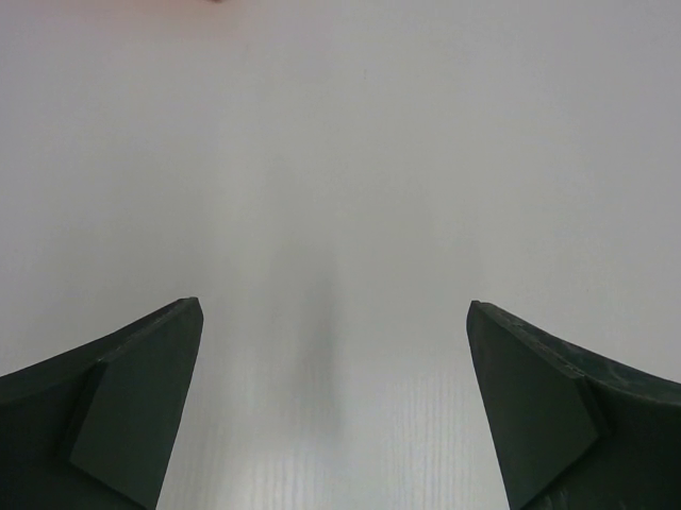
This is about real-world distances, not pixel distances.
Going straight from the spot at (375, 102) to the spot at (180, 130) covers 0.138 m.
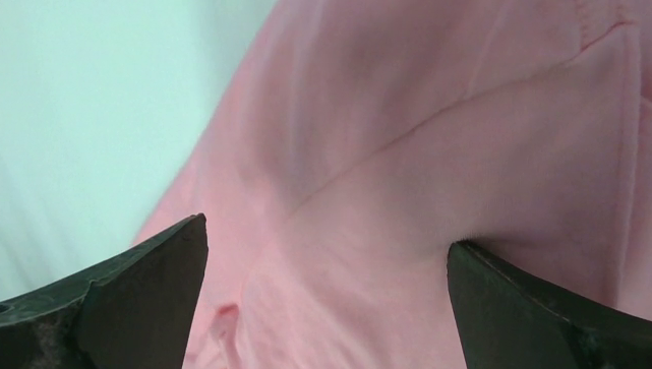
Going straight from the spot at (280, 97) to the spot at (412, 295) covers 0.086 m.
